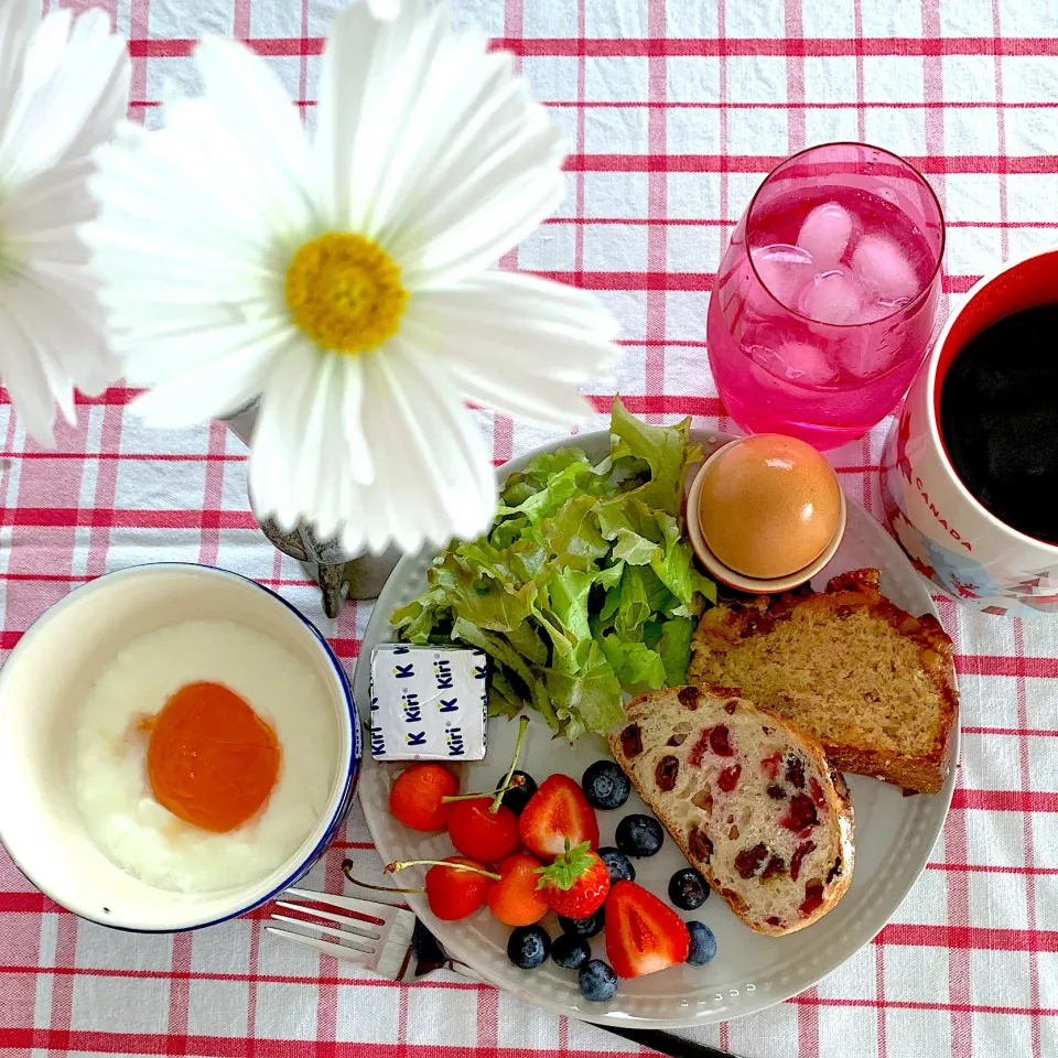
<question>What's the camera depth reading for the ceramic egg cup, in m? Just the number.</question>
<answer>0.638</answer>
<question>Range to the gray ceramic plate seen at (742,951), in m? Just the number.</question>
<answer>0.652</answer>
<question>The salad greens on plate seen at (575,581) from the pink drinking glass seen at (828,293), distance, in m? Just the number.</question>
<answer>0.140</answer>
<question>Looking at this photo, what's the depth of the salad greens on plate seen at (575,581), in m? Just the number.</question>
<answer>0.638</answer>
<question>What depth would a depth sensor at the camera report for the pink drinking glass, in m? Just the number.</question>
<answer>0.613</answer>
